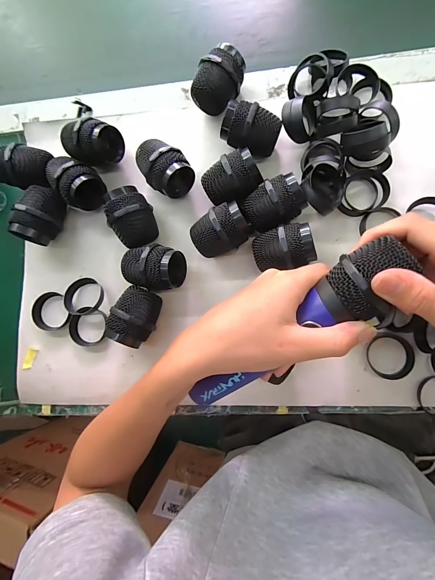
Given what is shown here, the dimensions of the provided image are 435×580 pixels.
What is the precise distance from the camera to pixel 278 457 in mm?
335

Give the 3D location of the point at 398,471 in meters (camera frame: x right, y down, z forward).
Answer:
(0.232, 0.231, 0.347)

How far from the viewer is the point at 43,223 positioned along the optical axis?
12.76 inches

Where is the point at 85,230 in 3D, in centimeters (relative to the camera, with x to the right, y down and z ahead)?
(-15.5, -7.2, 35.4)

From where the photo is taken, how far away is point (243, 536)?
10.96 inches

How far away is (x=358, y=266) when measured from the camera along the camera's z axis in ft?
0.586

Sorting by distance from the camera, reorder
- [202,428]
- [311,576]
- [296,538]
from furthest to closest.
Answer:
1. [202,428]
2. [296,538]
3. [311,576]

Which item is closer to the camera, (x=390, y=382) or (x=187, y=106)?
(x=390, y=382)

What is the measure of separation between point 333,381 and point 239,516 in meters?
0.161

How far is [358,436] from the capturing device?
367 mm

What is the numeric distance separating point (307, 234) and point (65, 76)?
109.6 centimetres

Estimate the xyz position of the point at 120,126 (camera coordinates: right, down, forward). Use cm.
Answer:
(-11.4, -19.6, 34.8)

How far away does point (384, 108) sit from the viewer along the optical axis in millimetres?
258

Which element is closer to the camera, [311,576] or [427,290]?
[427,290]

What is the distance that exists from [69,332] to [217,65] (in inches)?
13.02

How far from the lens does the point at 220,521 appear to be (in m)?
0.268

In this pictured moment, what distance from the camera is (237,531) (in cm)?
27.6

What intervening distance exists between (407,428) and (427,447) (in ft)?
0.111

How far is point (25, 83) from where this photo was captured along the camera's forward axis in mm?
856

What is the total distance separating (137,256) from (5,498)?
25.57 inches

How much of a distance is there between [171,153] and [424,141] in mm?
275

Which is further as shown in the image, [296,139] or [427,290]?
[296,139]

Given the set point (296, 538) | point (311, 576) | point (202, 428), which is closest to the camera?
point (311, 576)
